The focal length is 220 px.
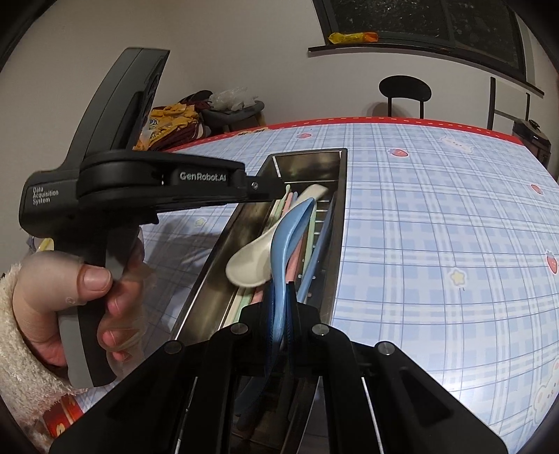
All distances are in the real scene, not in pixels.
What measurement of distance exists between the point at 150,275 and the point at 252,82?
4.067 ft

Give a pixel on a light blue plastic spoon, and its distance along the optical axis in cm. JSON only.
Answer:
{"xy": [284, 244], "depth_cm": 14.2}

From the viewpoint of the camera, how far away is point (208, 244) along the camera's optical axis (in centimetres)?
23.2

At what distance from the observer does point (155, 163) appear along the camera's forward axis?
7.2 centimetres

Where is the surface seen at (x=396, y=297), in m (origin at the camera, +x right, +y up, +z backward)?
(0.087, -0.048, -0.137)

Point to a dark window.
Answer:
[419, 17]

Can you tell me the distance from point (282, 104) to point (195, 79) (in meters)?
0.60

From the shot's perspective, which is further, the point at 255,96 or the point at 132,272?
the point at 255,96

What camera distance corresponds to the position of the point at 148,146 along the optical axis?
0.73m

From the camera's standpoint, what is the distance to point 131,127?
0.255 ft

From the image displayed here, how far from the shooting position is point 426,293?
0.423 ft

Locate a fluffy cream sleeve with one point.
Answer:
[21,349]

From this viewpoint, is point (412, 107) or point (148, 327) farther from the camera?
point (412, 107)

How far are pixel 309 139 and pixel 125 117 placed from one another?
0.34 metres

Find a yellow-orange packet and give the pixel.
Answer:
[353, 36]

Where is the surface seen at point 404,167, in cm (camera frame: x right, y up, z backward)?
(16.7, 8.6, -24.0)

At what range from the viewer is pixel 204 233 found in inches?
9.66

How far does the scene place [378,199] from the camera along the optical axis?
211 mm

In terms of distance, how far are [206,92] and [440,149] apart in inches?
47.65

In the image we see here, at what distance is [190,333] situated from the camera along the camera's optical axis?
0.415ft

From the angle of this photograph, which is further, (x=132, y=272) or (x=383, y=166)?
(x=383, y=166)
